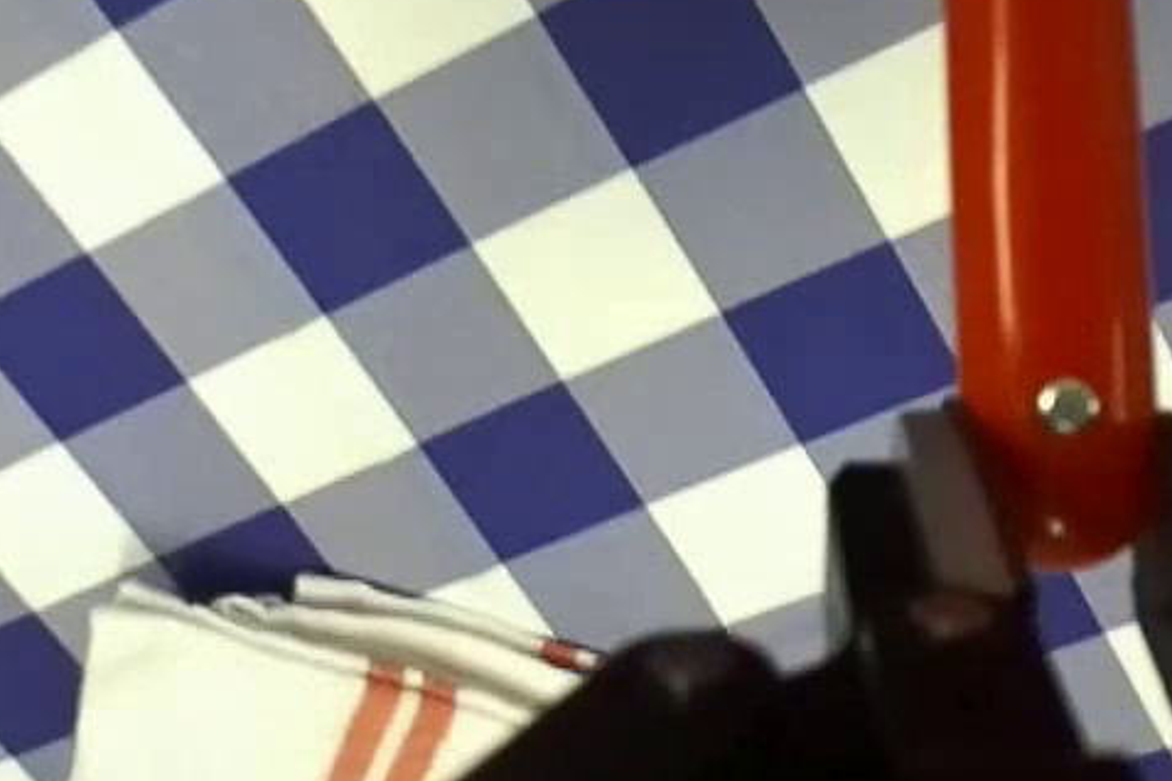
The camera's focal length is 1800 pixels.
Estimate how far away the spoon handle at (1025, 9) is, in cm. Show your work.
True span ~ 1.6 cm
Edges: (945, 13), (1129, 4)
Span in pixels = sqrt((1129 - 945)**2 + (13 - 4)**2) = 184 px
Depth = focal length * true span / span in pixels = 1800 * 1.6 / 184 = 15.7 cm
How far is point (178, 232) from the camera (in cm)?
42.1
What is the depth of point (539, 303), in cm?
41.8
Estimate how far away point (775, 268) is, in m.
0.41
